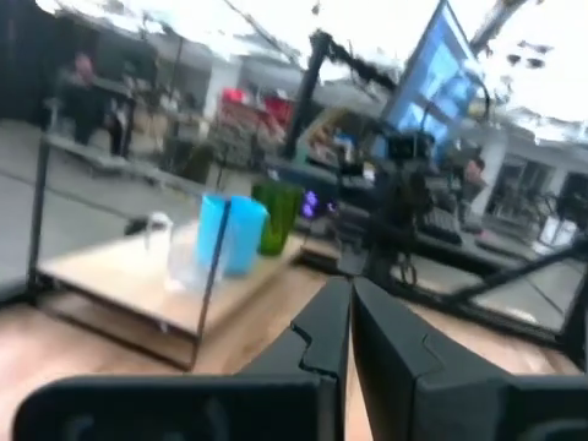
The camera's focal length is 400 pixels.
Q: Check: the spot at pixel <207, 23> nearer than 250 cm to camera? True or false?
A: False.
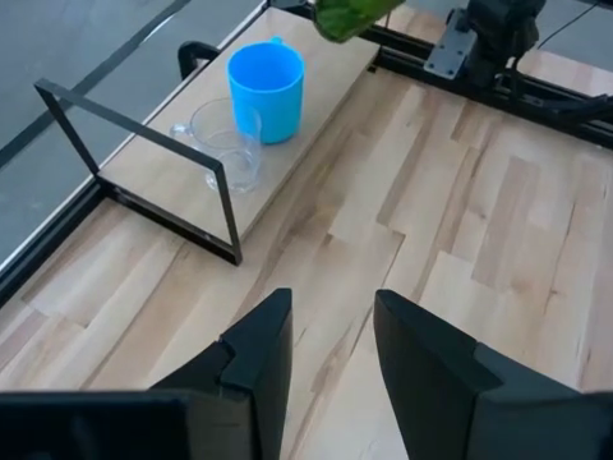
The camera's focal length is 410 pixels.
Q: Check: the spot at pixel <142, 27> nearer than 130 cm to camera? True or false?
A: False.
